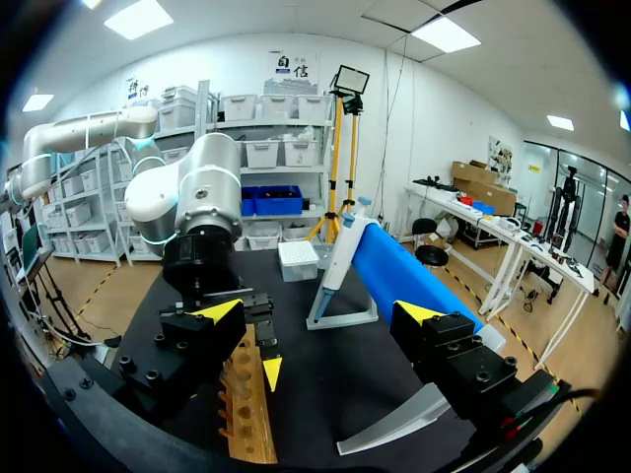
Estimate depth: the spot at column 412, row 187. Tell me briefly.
About 7.2 feet.
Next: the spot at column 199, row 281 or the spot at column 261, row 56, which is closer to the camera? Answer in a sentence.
The spot at column 199, row 281 is closer to the camera.
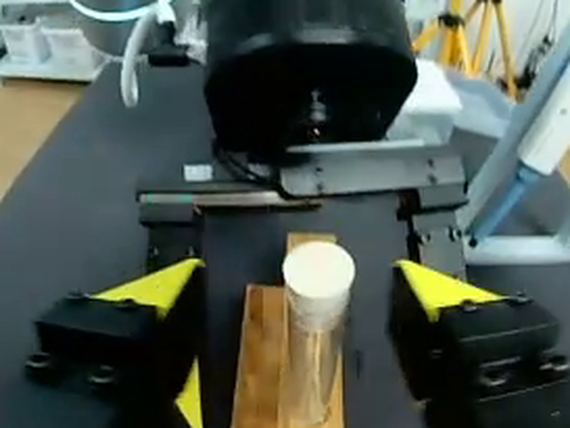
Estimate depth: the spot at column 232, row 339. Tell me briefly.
About 1.2 feet.
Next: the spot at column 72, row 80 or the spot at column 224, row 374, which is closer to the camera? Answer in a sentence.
The spot at column 224, row 374 is closer to the camera.
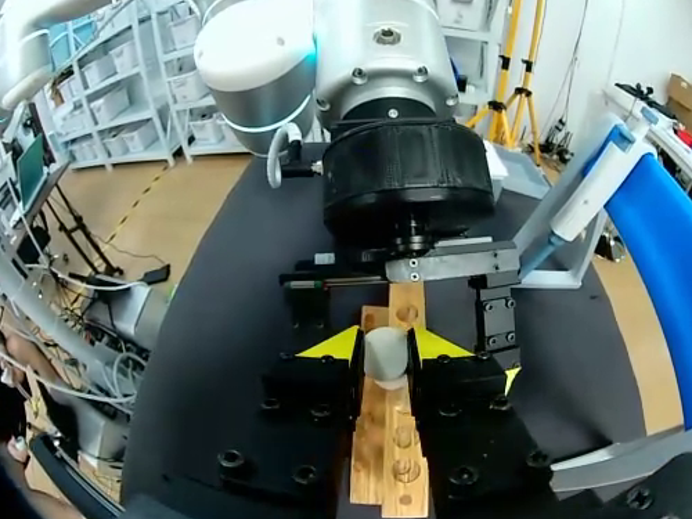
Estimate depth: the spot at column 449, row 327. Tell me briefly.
About 1.1 feet.
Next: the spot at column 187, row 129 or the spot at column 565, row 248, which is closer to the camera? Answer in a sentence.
The spot at column 565, row 248 is closer to the camera.
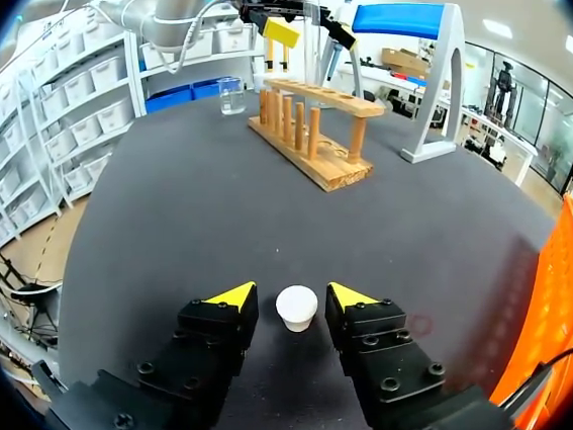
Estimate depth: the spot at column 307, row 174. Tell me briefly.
About 0.8 feet.
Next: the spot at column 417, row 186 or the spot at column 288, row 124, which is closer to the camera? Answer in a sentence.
The spot at column 417, row 186 is closer to the camera.
